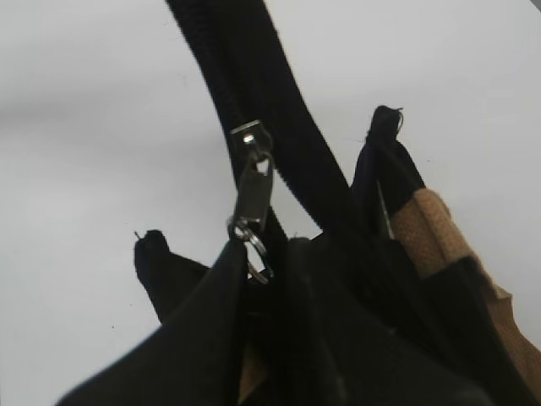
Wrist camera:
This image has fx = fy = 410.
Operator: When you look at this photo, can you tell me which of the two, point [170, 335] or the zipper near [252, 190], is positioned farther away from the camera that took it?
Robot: The zipper near [252, 190]
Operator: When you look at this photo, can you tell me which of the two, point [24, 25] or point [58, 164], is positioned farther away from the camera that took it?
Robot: Point [24, 25]
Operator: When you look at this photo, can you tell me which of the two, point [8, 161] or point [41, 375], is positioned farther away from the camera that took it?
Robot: Point [8, 161]
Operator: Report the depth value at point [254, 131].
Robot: 10.7 cm
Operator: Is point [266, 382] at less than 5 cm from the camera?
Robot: No
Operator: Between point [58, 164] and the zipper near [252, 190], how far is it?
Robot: 34.2 cm
